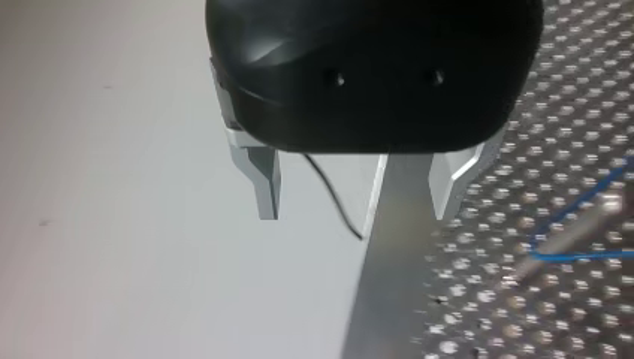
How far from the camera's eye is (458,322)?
1.059 ft

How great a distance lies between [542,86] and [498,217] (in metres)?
0.122

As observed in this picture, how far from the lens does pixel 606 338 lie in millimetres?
307

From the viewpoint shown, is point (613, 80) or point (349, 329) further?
point (613, 80)

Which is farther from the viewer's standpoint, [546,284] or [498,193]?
[498,193]

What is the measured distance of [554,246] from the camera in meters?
0.332

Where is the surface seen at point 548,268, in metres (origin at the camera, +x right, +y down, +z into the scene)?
(0.162, 0.054, 0.327)

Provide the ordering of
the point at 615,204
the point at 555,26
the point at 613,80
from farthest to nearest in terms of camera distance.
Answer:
the point at 555,26
the point at 613,80
the point at 615,204

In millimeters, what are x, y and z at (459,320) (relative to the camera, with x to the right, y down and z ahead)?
(98, 90, 323)

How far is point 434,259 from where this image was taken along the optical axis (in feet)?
1.116

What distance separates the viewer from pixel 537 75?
15.00 inches

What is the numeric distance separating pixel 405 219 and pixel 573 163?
0.135 metres

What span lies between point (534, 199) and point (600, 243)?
0.053 m

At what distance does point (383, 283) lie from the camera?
339 mm

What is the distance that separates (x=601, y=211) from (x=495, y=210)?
75 millimetres

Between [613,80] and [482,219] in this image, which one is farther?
[613,80]

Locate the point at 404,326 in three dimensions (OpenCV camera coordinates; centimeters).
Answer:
(5.9, 9.6, 32.7)

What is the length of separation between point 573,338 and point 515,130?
0.527 ft

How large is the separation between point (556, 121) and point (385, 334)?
0.710ft

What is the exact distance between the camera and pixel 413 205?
1.171 feet

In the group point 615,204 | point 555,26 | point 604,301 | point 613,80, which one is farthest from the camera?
point 555,26

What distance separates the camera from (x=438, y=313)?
0.326 meters

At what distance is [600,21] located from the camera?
0.391 metres
